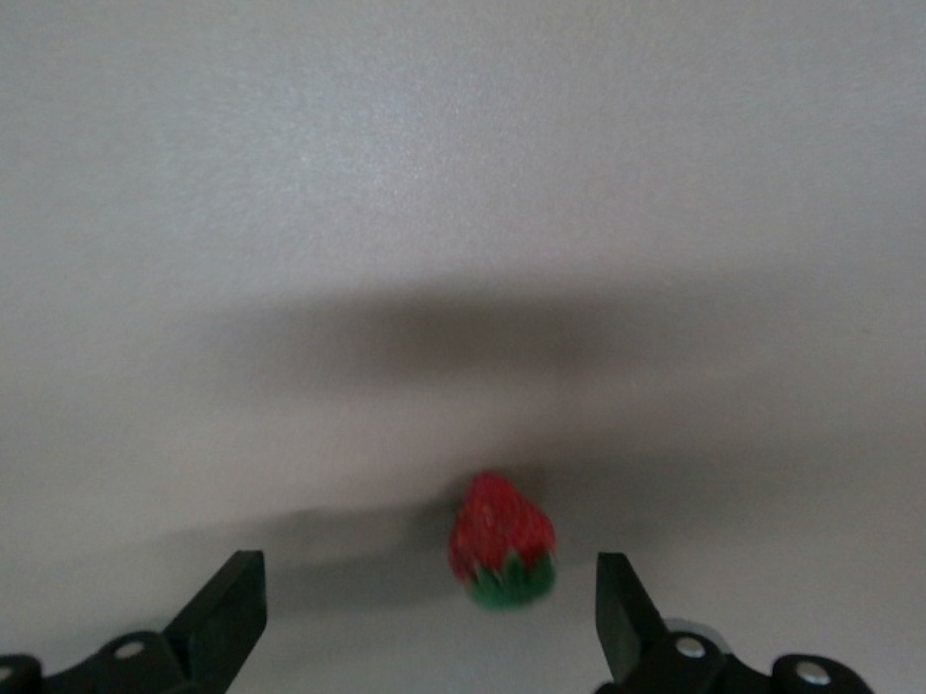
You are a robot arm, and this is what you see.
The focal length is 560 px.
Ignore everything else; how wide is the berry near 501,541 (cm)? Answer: About 3.2cm
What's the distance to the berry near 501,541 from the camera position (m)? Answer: About 0.161m
